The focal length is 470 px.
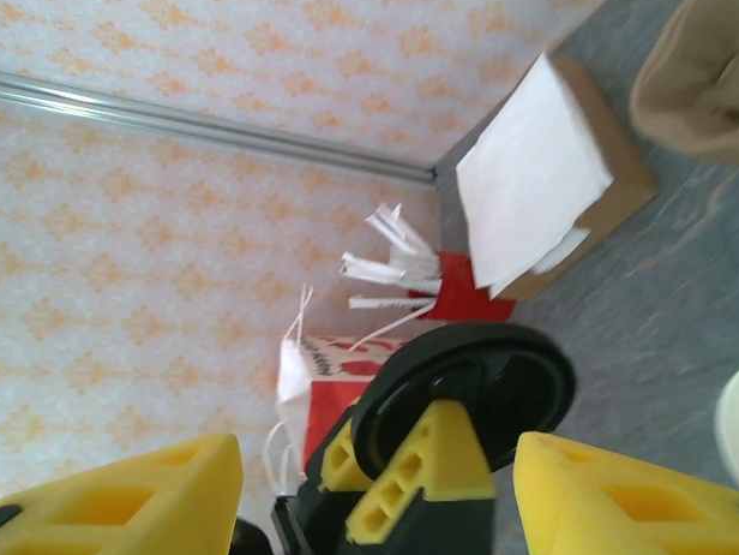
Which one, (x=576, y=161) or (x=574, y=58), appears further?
(x=574, y=58)

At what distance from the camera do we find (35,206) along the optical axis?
676 mm

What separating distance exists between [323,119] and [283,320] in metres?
0.339

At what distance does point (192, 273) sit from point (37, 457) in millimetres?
310

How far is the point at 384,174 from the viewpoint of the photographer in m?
0.896

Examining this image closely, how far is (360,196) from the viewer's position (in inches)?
34.45

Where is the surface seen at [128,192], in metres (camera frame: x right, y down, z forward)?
(-0.373, -0.131, 0.727)

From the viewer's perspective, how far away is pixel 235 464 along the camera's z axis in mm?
91

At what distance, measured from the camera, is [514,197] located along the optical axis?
21.38 inches

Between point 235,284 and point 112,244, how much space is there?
188 millimetres

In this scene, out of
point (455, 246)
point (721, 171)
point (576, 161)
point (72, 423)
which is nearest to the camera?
point (721, 171)

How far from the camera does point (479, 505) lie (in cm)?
17.4

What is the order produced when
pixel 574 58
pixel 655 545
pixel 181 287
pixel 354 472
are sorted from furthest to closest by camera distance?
pixel 181 287 → pixel 574 58 → pixel 354 472 → pixel 655 545

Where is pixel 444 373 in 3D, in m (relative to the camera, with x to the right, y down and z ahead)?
(0.027, 0.034, 0.169)

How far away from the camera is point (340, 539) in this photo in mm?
200

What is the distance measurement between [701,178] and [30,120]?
33.97 inches

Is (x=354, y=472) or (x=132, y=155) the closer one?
(x=354, y=472)

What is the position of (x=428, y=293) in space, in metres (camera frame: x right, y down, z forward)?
(0.080, 0.022, 0.633)

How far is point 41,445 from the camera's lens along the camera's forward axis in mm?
612

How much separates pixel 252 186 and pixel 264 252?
0.389 ft

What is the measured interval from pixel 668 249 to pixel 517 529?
375 mm

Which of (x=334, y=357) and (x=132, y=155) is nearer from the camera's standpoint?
(x=334, y=357)

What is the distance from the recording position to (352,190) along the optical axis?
871 mm
